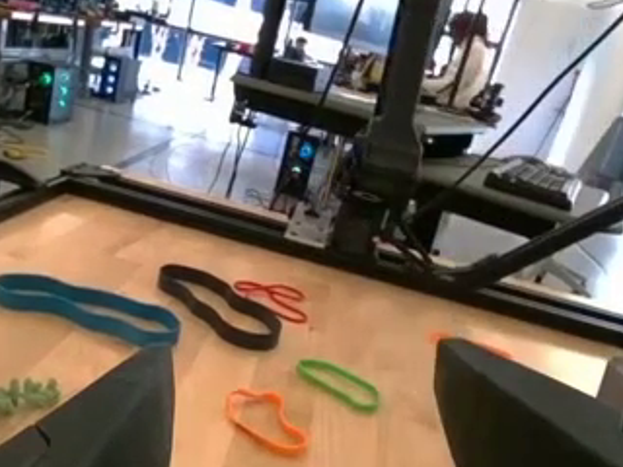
Question: For this image, determine the depth of the surface at (x=117, y=88). (Unit: metres) Round it. Use a full sentence.
Answer: The estimated depth of the surface at (x=117, y=88) from the camera is 5.2 metres.

Question: Calculate the distance from the surface at (x=215, y=102) to the surface at (x=493, y=306). (Unit: metres) Round it. Use a full sentence.
Answer: Measured point to point, the surface at (x=215, y=102) and the surface at (x=493, y=306) are 4.6 metres apart.

Question: Estimate depth: the surface at (x=493, y=306). (Unit: metres) Round it. Use a full sentence.
Answer: The distance between the lens and the surface at (x=493, y=306) is 0.8 metres.

Question: The surface at (x=600, y=90) or the surface at (x=143, y=197), farther from camera? Use a full sentence.
Answer: From the camera's viewpoint, the farther of the surface at (x=600, y=90) and the surface at (x=143, y=197) is the surface at (x=600, y=90).

Question: camera to the surface at (x=30, y=407) longer than camera to the surface at (x=215, y=102)?
Answer: No

Question: Estimate the camera's range to the surface at (x=137, y=65). (Unit: metres) Round it. Use a full sentence.
Answer: From the viewpoint of this photo, the surface at (x=137, y=65) is 5.1 metres away.

Question: So how far is the surface at (x=117, y=88) from the surface at (x=143, y=197) (metres)? Round it. Use a full sentence.
Answer: From the surface at (x=117, y=88) to the surface at (x=143, y=197) it is 4.8 metres.

